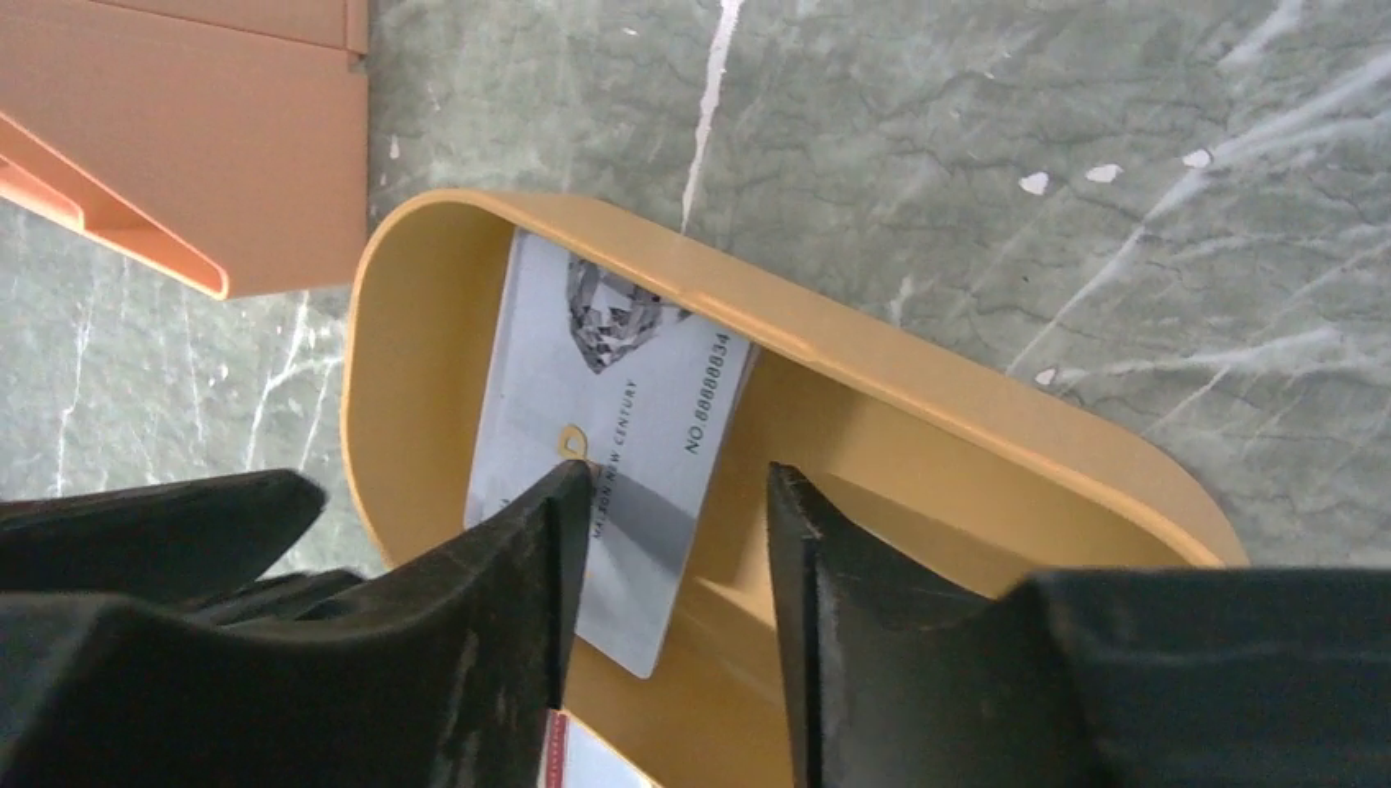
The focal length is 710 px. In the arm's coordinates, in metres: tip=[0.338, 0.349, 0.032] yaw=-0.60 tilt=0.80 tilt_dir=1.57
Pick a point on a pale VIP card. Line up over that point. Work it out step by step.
Pale VIP card: pixel (615, 373)
Spot straight below the gripper: (680, 480)
Error right in the picture ~ -0.010 m
Error up in the picture ~ 0.023 m
Picture right, in the arm's axes = (cos(yaw), sin(yaw)) = (cos(-0.60), sin(-0.60)) = (0.825, -0.565)
Picture up, in the arm's axes = (-sin(yaw), cos(yaw)) = (0.565, 0.825)
Move = error right * picture right + error up * picture up = -0.010 * (0.825, -0.565) + 0.023 * (0.565, 0.825) = (0.005, 0.025) m
Target = tip + move = (0.338, 0.349) + (0.005, 0.025) = (0.343, 0.374) m
Distance to move = sqrt(0.005**2 + 0.025**2) = 0.025 m
Lined up before the move (within 0.02 m)? 0.025 >= 0.02, so no
